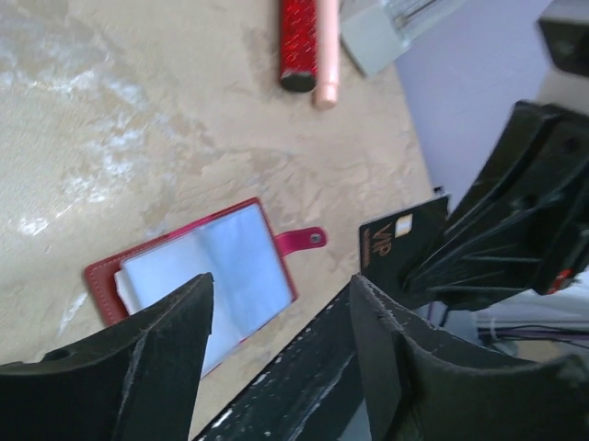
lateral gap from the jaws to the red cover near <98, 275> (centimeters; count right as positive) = -11.2
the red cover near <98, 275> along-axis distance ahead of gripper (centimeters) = 3.9
